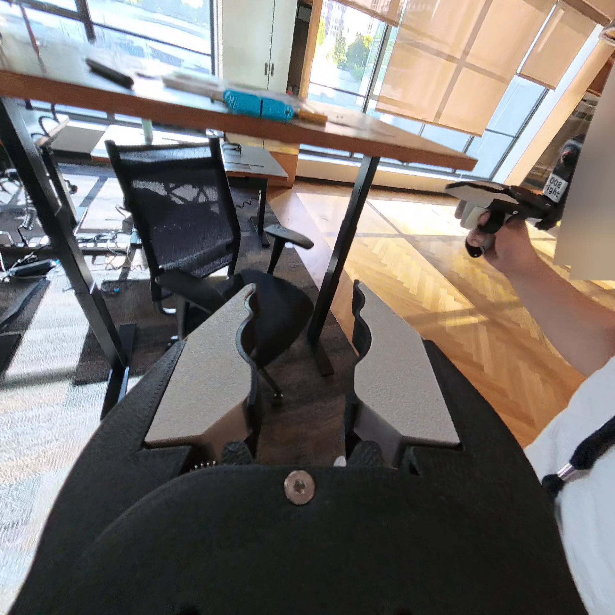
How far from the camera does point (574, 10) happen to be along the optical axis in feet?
12.329

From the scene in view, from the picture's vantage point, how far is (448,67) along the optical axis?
12.247 ft

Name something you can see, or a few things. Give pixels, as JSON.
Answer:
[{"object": "long wooden table", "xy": [382, 133]}]

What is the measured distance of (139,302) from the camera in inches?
63.83

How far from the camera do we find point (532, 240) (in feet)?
13.845

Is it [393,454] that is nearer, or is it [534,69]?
[393,454]

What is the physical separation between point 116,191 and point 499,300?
4.037 meters

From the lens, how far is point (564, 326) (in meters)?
0.387

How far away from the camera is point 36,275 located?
1617 mm

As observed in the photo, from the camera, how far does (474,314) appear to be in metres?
2.315

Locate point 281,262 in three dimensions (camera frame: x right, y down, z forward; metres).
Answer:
(-0.229, -0.399, 2.288)

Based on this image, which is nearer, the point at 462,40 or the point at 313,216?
the point at 313,216

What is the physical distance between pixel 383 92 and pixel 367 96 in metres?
0.243

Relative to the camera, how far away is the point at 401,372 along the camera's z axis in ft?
0.261

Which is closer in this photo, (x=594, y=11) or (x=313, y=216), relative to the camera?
(x=313, y=216)

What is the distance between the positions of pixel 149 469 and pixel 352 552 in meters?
0.045

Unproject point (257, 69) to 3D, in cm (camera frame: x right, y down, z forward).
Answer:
(-53.4, -255.9, 276.9)

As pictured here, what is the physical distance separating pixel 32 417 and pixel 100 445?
1.523 meters
